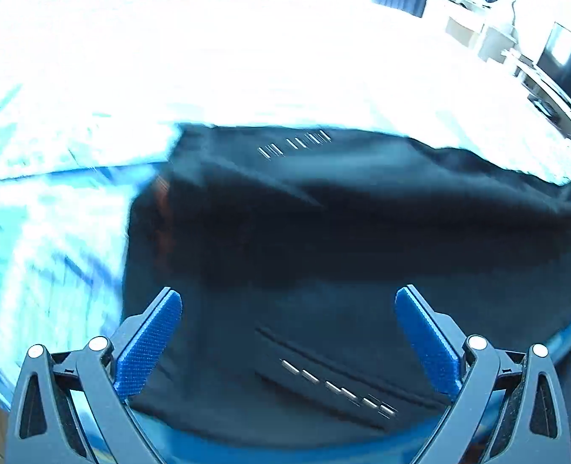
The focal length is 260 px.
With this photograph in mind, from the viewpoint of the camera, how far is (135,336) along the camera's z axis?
0.074m

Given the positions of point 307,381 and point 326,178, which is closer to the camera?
point 307,381

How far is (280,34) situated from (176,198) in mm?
564

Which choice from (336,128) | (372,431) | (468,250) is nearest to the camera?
(372,431)

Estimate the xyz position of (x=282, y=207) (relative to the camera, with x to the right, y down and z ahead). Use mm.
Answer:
(-2, -19, 203)

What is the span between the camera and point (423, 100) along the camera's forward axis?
0.399 m

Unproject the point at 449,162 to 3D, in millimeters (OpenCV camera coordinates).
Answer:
(219, -90, 290)

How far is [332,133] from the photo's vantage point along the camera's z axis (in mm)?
300

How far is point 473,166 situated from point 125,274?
17.07 inches

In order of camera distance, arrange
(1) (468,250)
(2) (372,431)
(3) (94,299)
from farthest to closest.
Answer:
(1) (468,250), (3) (94,299), (2) (372,431)

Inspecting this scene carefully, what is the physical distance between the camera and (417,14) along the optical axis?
76.24 inches

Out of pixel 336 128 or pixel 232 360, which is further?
pixel 336 128

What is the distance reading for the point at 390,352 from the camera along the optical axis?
0.173 m

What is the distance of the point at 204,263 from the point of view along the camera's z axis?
0.200m

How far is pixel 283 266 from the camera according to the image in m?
0.206

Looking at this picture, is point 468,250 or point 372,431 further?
point 468,250

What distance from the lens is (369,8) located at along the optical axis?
3.078 feet

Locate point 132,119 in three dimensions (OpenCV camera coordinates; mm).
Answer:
(-225, -160, 307)

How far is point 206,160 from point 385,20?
1152 millimetres

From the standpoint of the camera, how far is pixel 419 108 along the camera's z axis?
377 mm

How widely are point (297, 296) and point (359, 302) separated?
0.163 feet

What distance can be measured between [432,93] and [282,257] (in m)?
0.486

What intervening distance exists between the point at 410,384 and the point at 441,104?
19.28 inches
